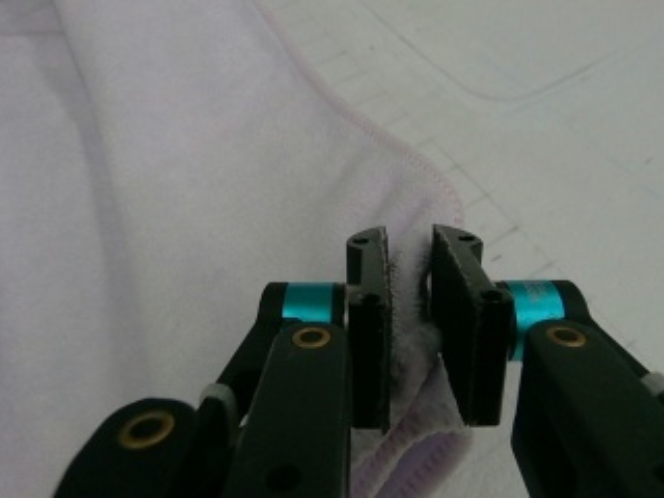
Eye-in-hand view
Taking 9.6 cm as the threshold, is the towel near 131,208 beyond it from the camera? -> Yes.
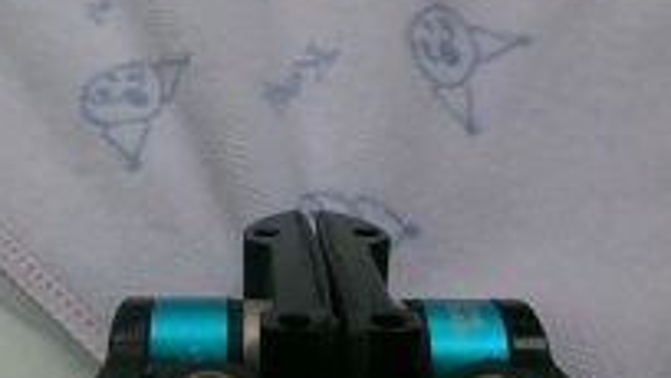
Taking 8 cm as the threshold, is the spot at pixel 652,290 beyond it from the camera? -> Yes.
